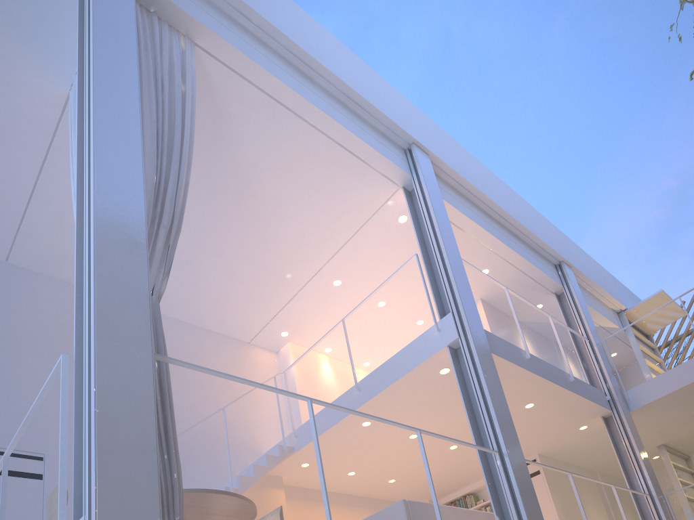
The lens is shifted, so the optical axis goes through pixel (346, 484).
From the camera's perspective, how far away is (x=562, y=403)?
12.7 feet

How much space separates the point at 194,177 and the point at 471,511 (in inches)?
94.4

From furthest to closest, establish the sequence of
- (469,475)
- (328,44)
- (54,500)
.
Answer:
1. (469,475)
2. (328,44)
3. (54,500)

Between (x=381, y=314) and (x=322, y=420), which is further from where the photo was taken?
(x=381, y=314)

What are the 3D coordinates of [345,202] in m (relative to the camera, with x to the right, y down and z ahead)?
(-0.01, -1.74, 3.43)

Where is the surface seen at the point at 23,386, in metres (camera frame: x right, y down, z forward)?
(-1.84, -0.56, 3.18)

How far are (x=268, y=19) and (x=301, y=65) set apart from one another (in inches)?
10.1

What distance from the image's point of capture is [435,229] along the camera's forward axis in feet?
10.4

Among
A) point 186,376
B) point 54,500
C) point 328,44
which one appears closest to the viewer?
point 54,500

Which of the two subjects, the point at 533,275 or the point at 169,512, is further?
the point at 533,275

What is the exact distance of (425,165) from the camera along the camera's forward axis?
3.37 metres

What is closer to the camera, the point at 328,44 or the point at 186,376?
the point at 328,44

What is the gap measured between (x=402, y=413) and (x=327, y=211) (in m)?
1.34

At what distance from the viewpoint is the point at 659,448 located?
5010 mm

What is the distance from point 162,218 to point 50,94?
1.37 m

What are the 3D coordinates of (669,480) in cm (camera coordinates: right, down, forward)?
(321, -4, 556)

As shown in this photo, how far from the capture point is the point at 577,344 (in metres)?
4.47

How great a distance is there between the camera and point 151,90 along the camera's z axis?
214cm

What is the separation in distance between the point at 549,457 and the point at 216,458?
2.82 metres

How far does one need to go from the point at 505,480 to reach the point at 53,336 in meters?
2.82

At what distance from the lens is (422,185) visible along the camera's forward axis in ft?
10.7

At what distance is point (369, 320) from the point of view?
4539 mm

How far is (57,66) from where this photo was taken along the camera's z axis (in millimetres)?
2491
